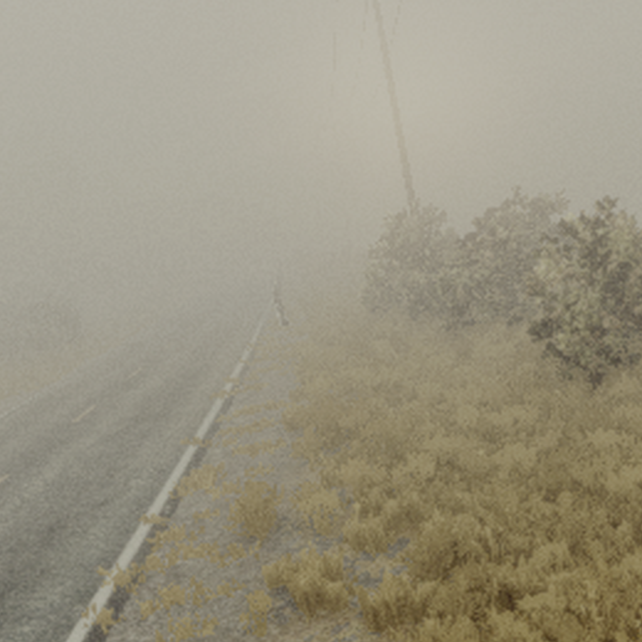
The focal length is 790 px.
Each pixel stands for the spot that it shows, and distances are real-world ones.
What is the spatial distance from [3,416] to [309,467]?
15.3 metres

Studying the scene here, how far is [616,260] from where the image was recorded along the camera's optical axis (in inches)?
525

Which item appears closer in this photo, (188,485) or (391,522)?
(391,522)

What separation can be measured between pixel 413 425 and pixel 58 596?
204 inches

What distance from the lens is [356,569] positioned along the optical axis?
893 centimetres

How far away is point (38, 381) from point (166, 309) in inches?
1058

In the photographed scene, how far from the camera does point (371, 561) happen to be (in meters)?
9.03

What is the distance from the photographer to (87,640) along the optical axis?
864cm

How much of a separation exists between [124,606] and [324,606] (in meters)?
2.48

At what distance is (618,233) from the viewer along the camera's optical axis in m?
13.1

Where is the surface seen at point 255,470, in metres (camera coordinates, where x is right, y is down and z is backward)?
(-0.97, 2.23, -13.26)

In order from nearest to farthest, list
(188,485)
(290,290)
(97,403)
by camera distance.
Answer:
(188,485)
(97,403)
(290,290)

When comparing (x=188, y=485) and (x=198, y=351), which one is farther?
(x=198, y=351)

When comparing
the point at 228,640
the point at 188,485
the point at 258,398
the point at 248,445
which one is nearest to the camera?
the point at 228,640

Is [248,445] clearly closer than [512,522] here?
No

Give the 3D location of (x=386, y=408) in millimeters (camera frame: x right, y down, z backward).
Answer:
(1219, 1447, -14483)

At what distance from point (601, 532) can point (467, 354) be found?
989cm

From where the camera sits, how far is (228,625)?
8454 millimetres

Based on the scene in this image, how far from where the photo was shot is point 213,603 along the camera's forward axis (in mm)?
9029

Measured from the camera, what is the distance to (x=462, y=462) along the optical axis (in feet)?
34.0

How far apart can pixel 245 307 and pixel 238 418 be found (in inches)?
1050

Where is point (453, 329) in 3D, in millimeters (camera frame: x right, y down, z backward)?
(3404, 114, -20154)
